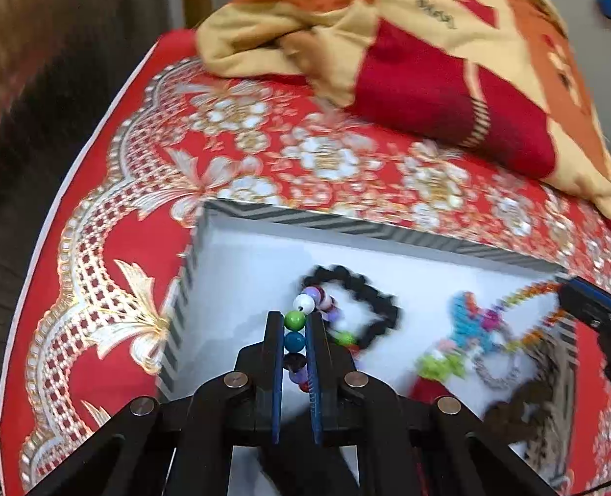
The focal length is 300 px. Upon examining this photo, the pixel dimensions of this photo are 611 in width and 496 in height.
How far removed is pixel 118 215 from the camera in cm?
19.7

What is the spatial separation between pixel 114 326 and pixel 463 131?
348mm

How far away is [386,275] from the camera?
21.5 cm

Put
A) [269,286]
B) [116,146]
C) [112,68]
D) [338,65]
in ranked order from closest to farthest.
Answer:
[269,286] < [116,146] < [338,65] < [112,68]

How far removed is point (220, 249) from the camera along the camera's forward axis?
7.81 inches

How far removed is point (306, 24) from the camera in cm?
25.7

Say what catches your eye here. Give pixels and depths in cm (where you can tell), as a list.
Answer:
- white box (247, 269): 19.8 cm
- multicolour bead strand (295, 341)
- black bracelet (375, 308)

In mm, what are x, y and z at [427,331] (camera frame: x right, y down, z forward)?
(90, 61, 204)

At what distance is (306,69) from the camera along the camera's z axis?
26.7 cm

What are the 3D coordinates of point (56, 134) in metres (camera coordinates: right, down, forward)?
(-0.314, -0.147, 0.266)

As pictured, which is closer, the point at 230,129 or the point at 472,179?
the point at 230,129

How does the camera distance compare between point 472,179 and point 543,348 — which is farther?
point 472,179

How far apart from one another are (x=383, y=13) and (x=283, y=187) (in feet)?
0.755

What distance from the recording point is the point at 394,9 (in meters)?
0.246

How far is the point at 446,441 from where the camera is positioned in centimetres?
5.5

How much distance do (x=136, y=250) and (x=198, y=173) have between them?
78 millimetres

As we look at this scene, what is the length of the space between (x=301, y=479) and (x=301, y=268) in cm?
13.3

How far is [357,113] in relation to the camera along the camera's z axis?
0.273m
